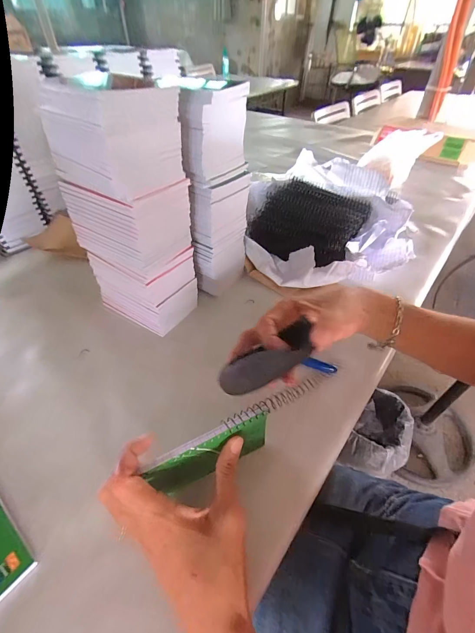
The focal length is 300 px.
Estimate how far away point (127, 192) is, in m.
0.317
